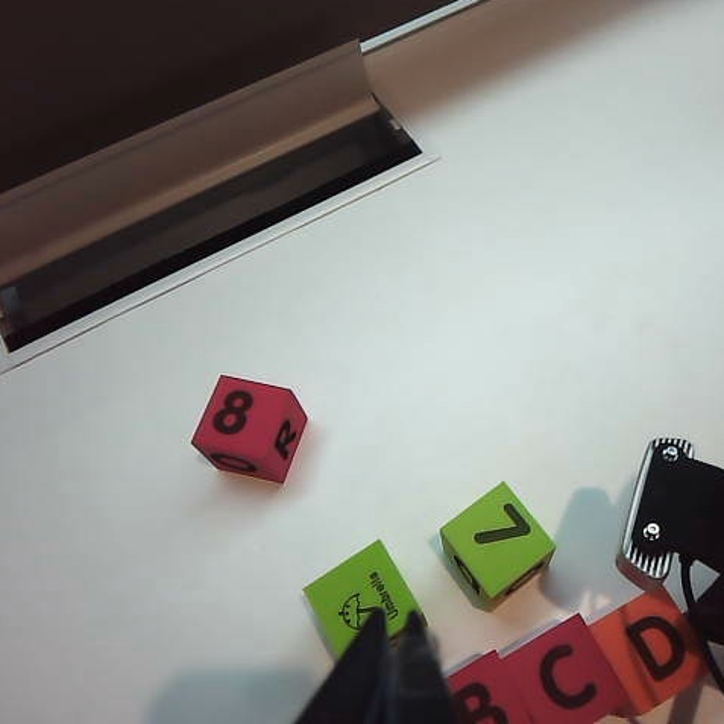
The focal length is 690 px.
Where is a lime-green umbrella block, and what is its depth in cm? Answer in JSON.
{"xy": [362, 595], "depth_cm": 39.6}
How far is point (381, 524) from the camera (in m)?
0.466
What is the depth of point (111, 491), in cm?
48.3
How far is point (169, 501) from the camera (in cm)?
47.8
